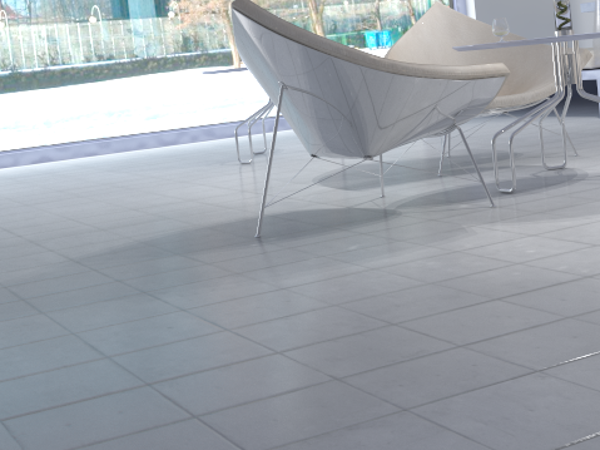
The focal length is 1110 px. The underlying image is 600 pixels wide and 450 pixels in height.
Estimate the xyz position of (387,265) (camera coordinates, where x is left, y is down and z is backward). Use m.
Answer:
(-0.22, 0.10, -2.85)

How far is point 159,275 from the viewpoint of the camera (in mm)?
3097

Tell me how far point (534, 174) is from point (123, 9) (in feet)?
21.0

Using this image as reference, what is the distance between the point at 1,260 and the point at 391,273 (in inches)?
60.3

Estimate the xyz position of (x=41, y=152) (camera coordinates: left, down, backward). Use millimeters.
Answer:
(1833, -528, -8163)

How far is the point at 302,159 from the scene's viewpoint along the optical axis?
241 inches

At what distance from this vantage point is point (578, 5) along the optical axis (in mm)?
9689

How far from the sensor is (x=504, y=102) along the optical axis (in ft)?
15.3

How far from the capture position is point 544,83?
4791 millimetres

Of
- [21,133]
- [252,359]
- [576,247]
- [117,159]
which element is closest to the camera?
[252,359]

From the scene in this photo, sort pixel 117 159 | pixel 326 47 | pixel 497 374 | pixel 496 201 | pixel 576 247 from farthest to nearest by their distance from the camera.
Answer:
pixel 117 159 > pixel 496 201 > pixel 326 47 > pixel 576 247 > pixel 497 374

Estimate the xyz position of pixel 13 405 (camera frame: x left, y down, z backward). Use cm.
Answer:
(49, 31, -201)

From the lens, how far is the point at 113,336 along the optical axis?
243 centimetres

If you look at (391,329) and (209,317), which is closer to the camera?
(391,329)

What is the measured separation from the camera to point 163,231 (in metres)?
3.95

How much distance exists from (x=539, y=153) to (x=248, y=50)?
1.98m

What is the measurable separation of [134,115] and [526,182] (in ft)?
21.2

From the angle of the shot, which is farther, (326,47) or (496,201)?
(496,201)

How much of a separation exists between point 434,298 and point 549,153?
9.20ft

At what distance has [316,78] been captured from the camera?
135 inches

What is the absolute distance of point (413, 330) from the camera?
2165 mm

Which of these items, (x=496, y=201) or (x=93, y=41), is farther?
(x=93, y=41)

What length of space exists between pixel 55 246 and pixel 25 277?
57cm
